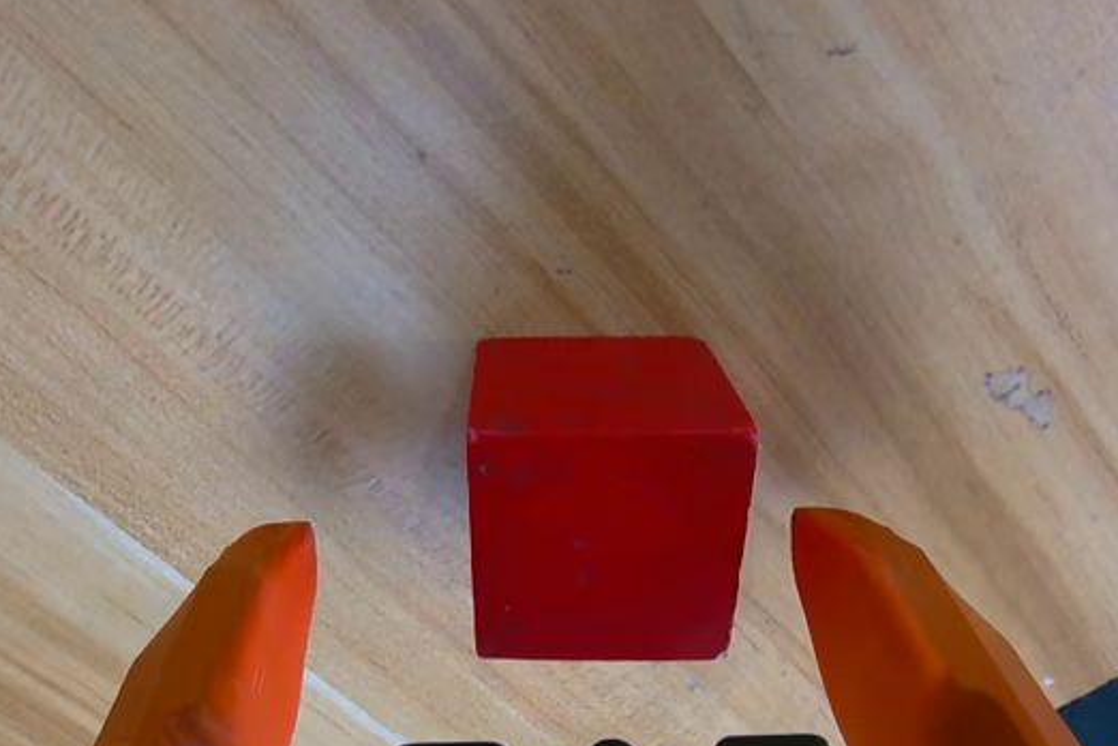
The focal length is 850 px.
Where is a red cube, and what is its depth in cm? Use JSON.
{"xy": [611, 496], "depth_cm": 11.7}
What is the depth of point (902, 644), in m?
0.103
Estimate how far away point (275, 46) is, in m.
0.127
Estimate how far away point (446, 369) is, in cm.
15.2
